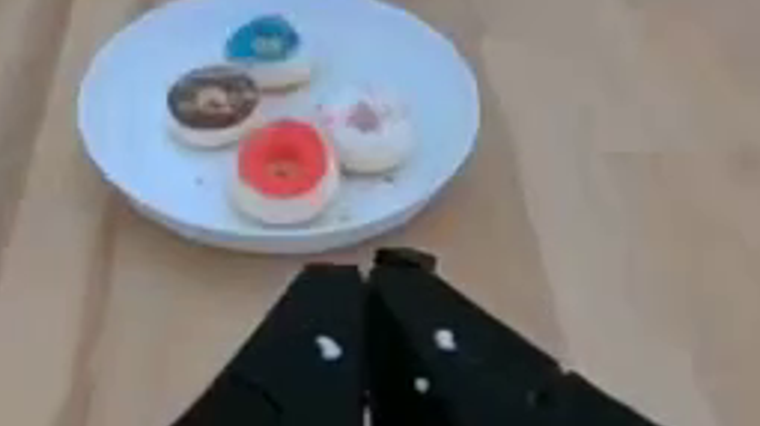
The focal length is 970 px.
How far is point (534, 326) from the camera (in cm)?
39.4
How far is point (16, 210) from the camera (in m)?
0.45
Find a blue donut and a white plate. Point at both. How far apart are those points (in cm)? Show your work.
Blue donut: at (266, 43), depth ≈ 51.2 cm
White plate: at (371, 43), depth ≈ 52.3 cm
Gap across the image ≈ 5.6 cm
Depth gap = 52.3 - 51.2 = 1.1 cm
Total distance = sqrt(gap across the image^2 + depth gap^2) = sqrt(5.6^2 + 1.1^2) = 5.7 cm
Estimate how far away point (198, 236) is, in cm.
41.8
